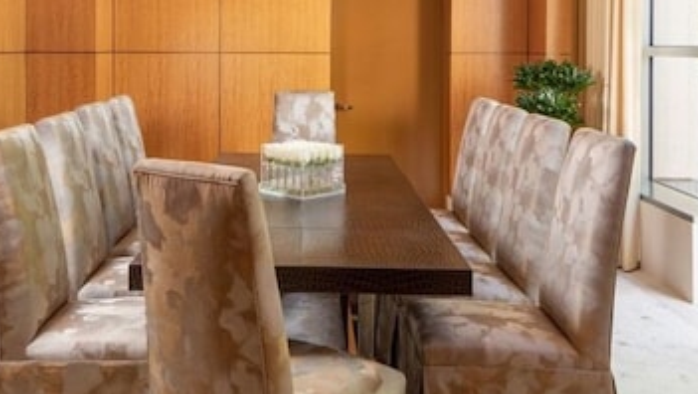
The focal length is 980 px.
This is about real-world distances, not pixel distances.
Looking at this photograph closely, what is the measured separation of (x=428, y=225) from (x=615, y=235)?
24.8 inches

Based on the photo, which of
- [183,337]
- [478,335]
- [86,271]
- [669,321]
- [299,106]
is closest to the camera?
[183,337]

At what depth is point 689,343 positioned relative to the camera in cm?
455

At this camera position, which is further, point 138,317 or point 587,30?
point 587,30

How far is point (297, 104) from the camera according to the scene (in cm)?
577

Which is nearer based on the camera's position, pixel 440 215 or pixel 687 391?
pixel 687 391

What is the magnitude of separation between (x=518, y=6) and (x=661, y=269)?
234 cm

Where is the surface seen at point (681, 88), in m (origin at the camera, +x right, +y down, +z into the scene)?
(1.94, -0.64, 5.82)

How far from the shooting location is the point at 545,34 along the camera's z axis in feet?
22.0

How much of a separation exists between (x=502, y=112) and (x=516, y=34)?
308 cm

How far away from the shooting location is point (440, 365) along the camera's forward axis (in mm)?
2897

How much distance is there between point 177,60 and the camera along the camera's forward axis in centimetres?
702

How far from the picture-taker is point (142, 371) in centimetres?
283

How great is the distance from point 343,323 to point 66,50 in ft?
13.1

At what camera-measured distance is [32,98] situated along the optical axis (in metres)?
6.54

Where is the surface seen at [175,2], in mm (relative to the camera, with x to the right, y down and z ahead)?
(-1253, -1404, 6946)

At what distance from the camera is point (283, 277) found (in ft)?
8.27

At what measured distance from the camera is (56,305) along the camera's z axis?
3.06 metres

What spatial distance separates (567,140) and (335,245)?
1013 millimetres

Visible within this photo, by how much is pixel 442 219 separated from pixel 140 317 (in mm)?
2138

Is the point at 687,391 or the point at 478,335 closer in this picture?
the point at 478,335

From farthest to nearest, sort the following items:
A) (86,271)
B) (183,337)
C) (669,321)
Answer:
1. (669,321)
2. (86,271)
3. (183,337)

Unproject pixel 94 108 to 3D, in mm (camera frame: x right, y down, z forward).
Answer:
(-1093, -379, 4125)
